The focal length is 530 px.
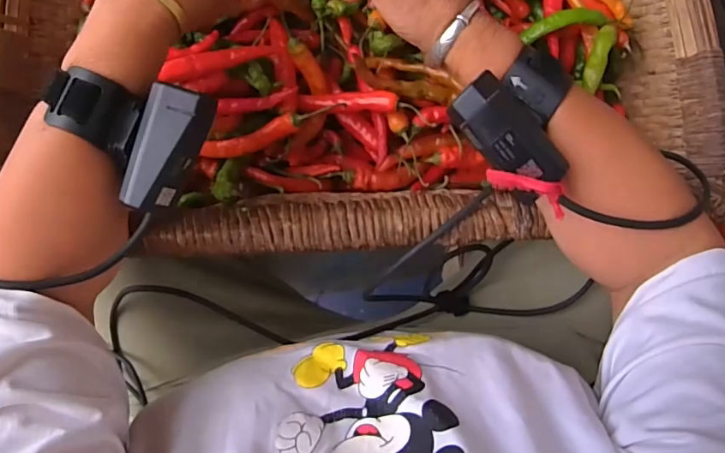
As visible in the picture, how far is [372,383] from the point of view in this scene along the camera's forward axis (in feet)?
0.969

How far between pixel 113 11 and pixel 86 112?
0.061 m

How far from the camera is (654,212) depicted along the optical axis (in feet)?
0.887

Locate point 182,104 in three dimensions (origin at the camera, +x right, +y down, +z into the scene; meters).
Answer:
(-0.091, -0.062, 0.251)

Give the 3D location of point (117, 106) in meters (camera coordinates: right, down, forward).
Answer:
(-0.131, -0.063, 0.258)

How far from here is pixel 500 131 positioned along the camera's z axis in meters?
0.258

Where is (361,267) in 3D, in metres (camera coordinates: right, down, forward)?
(0.000, 0.059, 0.773)

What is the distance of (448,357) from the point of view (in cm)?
31.4

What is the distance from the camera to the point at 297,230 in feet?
1.061

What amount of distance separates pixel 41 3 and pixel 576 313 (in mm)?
511

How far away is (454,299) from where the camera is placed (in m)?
0.447

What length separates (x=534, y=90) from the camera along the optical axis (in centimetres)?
28.4

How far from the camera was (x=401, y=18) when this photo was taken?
291 millimetres

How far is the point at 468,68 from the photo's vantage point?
11.62 inches

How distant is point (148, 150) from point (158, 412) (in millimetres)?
164
